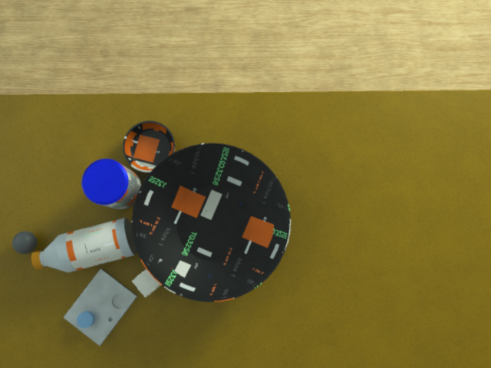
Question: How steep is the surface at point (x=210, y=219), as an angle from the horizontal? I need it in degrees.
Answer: 0

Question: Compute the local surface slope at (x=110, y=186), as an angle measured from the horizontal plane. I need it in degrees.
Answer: 0

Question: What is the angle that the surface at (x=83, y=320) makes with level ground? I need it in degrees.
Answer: 0

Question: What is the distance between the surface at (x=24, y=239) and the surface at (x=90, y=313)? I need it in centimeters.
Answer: 16.7

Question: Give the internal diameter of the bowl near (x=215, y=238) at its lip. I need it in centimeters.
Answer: 25.4

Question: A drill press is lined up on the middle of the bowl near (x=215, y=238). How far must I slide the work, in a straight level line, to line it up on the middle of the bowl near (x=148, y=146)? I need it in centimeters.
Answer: 17.6

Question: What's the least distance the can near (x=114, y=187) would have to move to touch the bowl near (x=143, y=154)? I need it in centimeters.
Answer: 0.7

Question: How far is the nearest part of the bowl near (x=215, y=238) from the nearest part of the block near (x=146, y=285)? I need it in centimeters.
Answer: 2.4

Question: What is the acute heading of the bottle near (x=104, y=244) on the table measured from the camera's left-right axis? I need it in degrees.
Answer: 15

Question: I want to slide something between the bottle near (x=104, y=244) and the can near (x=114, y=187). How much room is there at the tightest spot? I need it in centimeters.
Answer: 1.9

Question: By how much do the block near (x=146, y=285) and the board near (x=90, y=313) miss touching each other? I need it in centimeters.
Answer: 1.5

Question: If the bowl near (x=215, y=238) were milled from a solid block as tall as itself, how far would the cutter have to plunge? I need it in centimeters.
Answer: 7.5

